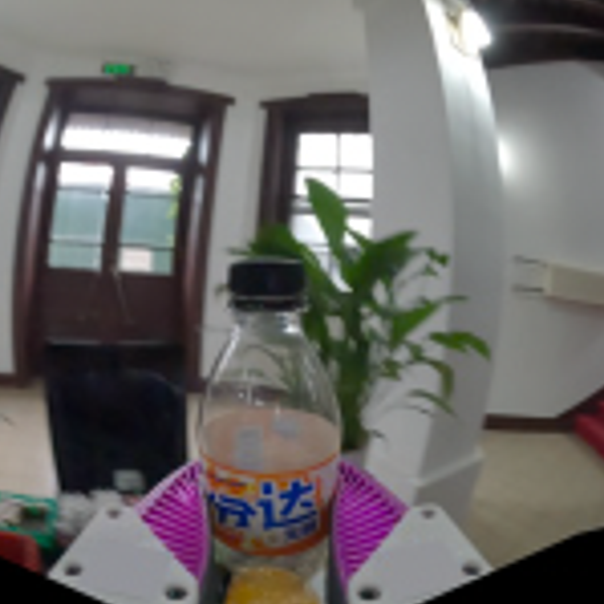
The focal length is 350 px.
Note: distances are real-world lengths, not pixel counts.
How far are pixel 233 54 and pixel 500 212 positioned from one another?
10.013 feet

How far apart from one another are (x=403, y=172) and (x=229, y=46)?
2.713 meters

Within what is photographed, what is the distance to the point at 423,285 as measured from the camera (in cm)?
120.1

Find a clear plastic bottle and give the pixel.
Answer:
[265, 431]

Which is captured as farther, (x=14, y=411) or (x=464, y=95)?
(x=14, y=411)

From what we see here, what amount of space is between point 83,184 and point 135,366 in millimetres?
3096

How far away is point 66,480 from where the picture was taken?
0.684m

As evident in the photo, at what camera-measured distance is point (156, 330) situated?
3.450 m

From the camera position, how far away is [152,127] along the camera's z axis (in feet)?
10.762

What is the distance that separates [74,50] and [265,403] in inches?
163.55

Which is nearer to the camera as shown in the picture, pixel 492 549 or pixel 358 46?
pixel 492 549

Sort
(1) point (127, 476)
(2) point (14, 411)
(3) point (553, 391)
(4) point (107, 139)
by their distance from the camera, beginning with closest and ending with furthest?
(1) point (127, 476), (2) point (14, 411), (3) point (553, 391), (4) point (107, 139)

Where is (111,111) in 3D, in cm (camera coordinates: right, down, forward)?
(-201.0, -212.3, 303.6)

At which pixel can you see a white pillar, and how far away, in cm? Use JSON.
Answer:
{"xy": [439, 168], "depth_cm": 116.9}

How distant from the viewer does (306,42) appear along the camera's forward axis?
8.751 ft

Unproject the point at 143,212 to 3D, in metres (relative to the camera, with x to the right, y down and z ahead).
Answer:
(-1.616, -0.943, 3.334)

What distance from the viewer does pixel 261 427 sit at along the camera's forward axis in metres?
0.095

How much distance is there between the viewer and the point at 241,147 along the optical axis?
3.401 m

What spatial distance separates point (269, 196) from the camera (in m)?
3.490
